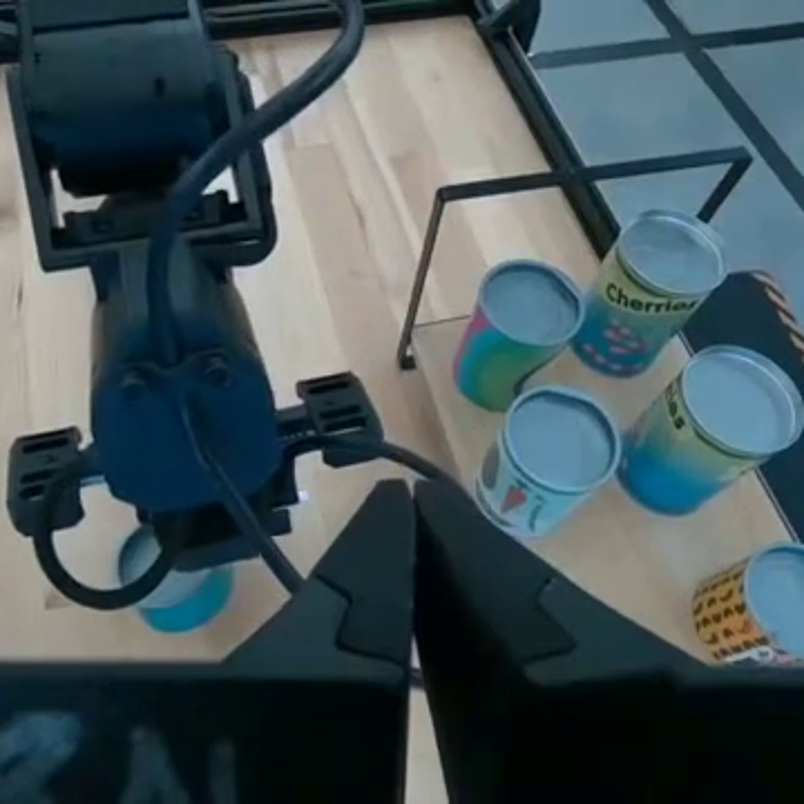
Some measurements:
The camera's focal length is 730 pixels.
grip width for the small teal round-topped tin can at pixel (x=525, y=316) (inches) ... 2
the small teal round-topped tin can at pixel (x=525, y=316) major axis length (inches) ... 4
